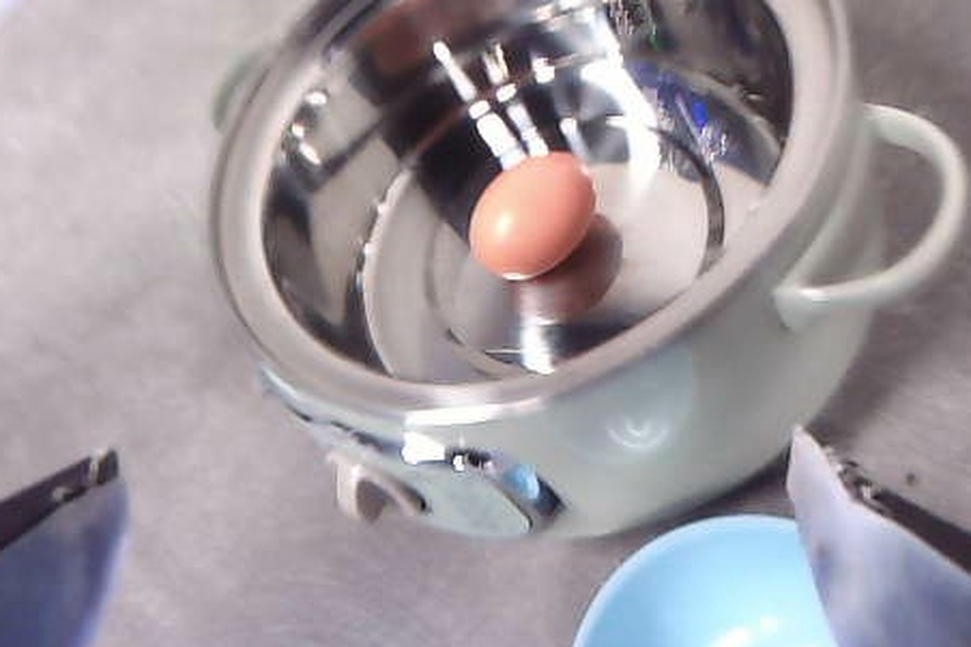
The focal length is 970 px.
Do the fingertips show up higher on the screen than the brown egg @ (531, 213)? no
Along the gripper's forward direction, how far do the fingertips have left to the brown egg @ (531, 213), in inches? 9.7 inches
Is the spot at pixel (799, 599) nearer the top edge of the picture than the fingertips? no
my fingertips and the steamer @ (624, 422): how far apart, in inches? 6.4 inches
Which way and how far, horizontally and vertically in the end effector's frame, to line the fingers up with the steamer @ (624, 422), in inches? 1.9 inches right, then 2.7 inches down
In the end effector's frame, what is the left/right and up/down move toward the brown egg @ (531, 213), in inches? 1.0 inches right, then 1.4 inches down
